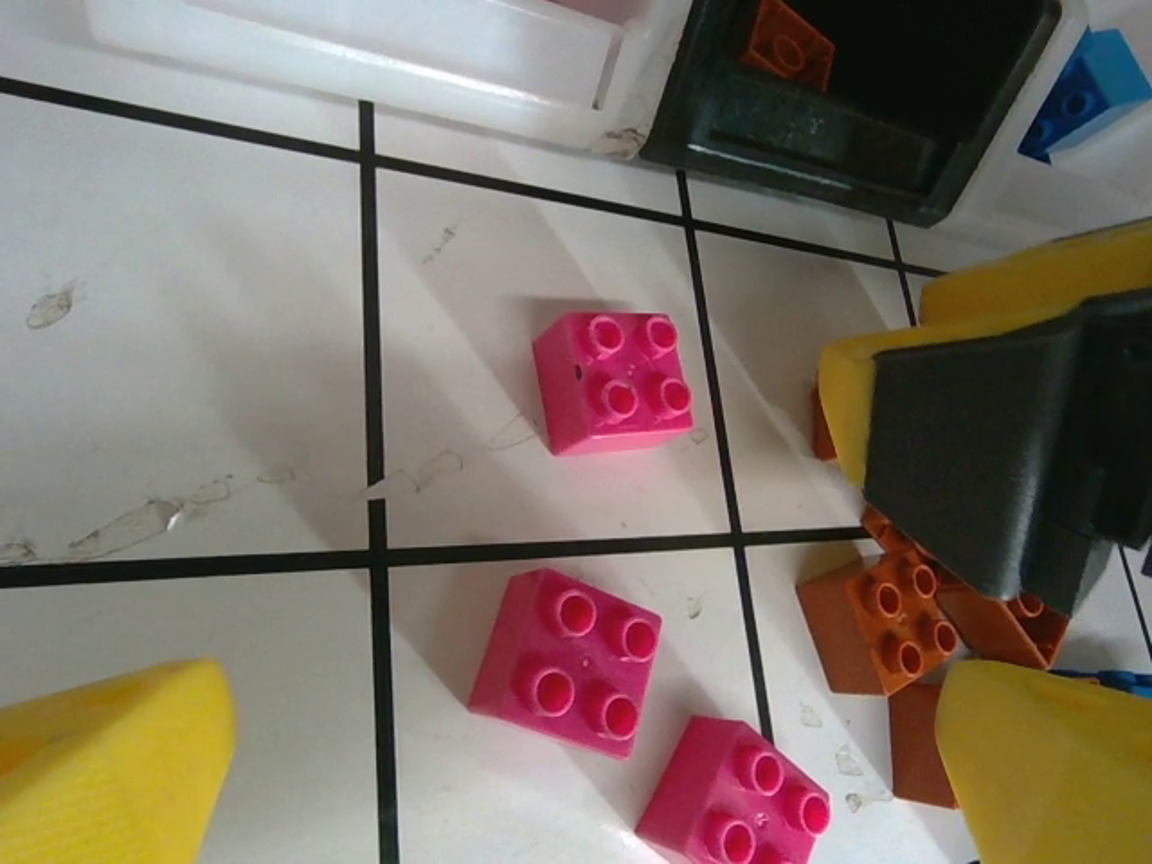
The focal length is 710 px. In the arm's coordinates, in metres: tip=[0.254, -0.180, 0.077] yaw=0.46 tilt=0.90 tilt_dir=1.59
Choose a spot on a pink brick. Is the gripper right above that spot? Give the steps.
Pink brick: at (729, 801)
Going straight down, the gripper lands at: (425, 687)
Offset right in the picture ≈ 0.064 m
Offset up in the picture ≈ -0.024 m
Picture right, in the arm's axes = (cos(yaw), sin(yaw)) = (cos(0.46), sin(0.46)) = (0.896, 0.444)
Picture up, in the arm's axes = (-sin(yaw), cos(yaw)) = (-0.444, 0.896)
Move = offset right × picture right + offset up × picture up = 0.064 × (0.896, 0.444) + (-0.024) × (-0.444, 0.896) = (0.068, 0.007) m
Target = tip + move = (0.254, -0.180) + (0.068, 0.007) = (0.322, -0.173) m
Distance to move = √(0.068² + 0.007²) = 0.068 m
Lined up (within 0.02 m)? 0.068 ≥ 0.02, so no
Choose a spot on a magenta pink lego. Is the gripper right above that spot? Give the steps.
Magenta pink lego: at (614, 391)
Going straight down, the gripper lands at: (425, 687)
Offset right in the picture ≈ 0.034 m
Offset up in the picture ≈ 0.067 m
Picture right, in the arm's axes = (cos(yaw), sin(yaw)) = (cos(0.46), sin(0.46)) = (0.896, 0.444)
Picture up, in the arm's axes = (-sin(yaw), cos(yaw)) = (-0.444, 0.896)
Move = offset right × picture right + offset up × picture up = 0.034 × (0.896, 0.444) + 0.067 × (-0.444, 0.896) = (0.001, 0.075) m
Target = tip + move = (0.254, -0.180) + (0.001, 0.075) = (0.255, -0.105) m
Distance to move = √(0.001² + 0.075²) = 0.075 m
Lined up (within 0.02 m)? 0.075 ≥ 0.02, so no
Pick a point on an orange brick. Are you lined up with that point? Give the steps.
Orange brick: at (882, 634)
Going straight down, the gripper lands at: (425, 687)
Offset right in the picture ≈ 0.118 m
Offset up in the picture ≈ 0.014 m
Picture right, in the arm's axes = (cos(yaw), sin(yaw)) = (cos(0.46), sin(0.46)) = (0.896, 0.444)
Picture up, in the arm's axes = (-sin(yaw), cos(yaw)) = (-0.444, 0.896)
Move = offset right × picture right + offset up × picture up = 0.118 × (0.896, 0.444) + 0.014 × (-0.444, 0.896) = (0.100, 0.065) m
Target = tip + move = (0.254, -0.180) + (0.100, 0.065) = (0.354, -0.115) m
Distance to move = √(0.100² + 0.065²) = 0.119 m
Lined up (within 0.02 m)? 0.119 ≥ 0.02, so no
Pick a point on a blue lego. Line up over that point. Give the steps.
Blue lego: at (1102, 81)
Going straight down, the gripper lands at: (425, 687)
Offset right in the picture ≈ 0.221 m
Offset up in the picture ≈ 0.212 m
Picture right, in the arm's axes = (cos(yaw), sin(yaw)) = (cos(0.46), sin(0.46)) = (0.896, 0.444)
Picture up, in the arm's axes = (-sin(yaw), cos(yaw)) = (-0.444, 0.896)
Move = offset right × picture right + offset up × picture up = 0.221 × (0.896, 0.444) + 0.212 × (-0.444, 0.896) = (0.104, 0.288) m
Target = tip + move = (0.254, -0.180) + (0.104, 0.288) = (0.358, 0.108) m
Distance to move = √(0.104² + 0.288²) = 0.306 m
Lined up before the move (within 0.02 m)? 0.306 ≥ 0.02, so no
